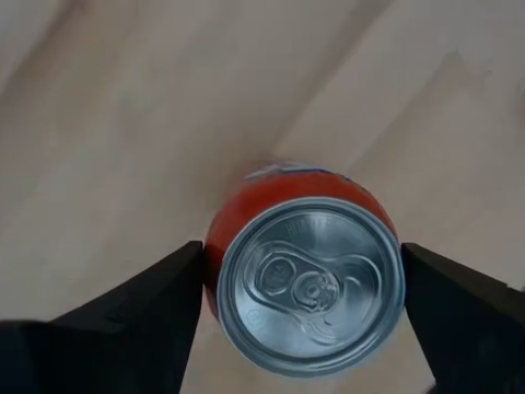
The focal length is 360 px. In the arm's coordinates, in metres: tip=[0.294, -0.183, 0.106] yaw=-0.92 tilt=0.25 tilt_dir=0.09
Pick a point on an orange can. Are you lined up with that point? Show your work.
Orange can: pixel (302, 279)
Going straight down, the gripper lands at: (309, 262)
Error right in the picture ≈ -0.004 m
Error up in the picture ≈ -0.002 m
Picture right, in the arm's axes = (cos(yaw), sin(yaw)) = (cos(-0.92), sin(-0.92)) = (0.606, -0.796)
Picture up, in the arm's axes = (-sin(yaw), cos(yaw)) = (0.796, 0.606)
Move = error right × picture right + error up × picture up = -0.004 × (0.606, -0.796) + (-0.002) × (0.796, 0.606) = (-0.004, 0.002) m
Goal = tip + move = (0.294, -0.183) + (-0.004, 0.002) = (0.290, -0.181) m
Length of the move = √((-0.004)² + 0.002²) = 0.004 m
Lined up (within 0.02 m)? 0.004 < 0.02, so yes
